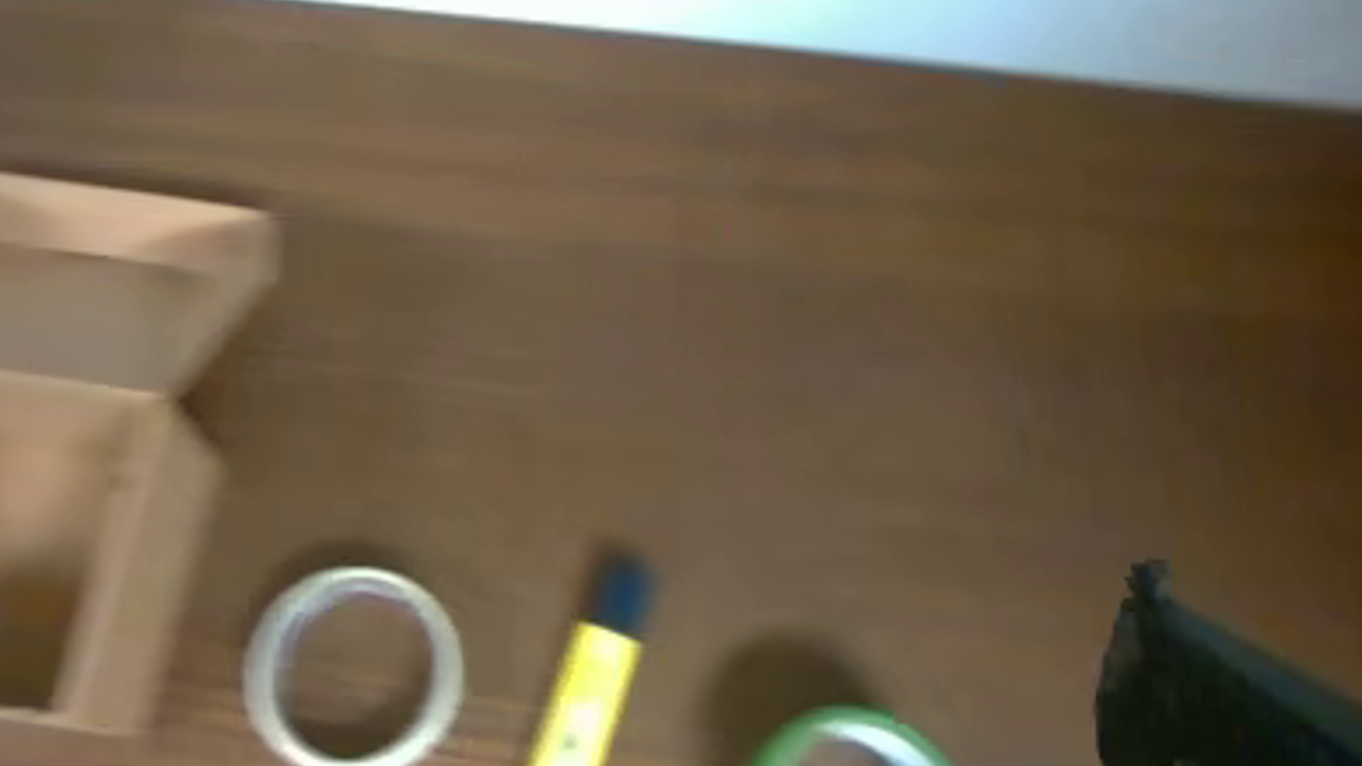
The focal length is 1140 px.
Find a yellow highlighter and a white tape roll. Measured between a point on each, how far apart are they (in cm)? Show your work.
Yellow highlighter: at (607, 634), depth ≈ 53.0 cm
White tape roll: at (358, 582), depth ≈ 53.9 cm
Offset across the image ≈ 11.9 cm
Depth offset = 53.9 − 53.0 = 0.9 cm
Total distance = √(offset across the image² + depth offset²) = √(11.9² + 0.9²) = 11.9 cm
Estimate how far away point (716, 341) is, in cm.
62.0
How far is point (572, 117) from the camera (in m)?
0.686
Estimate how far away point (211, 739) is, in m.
0.520
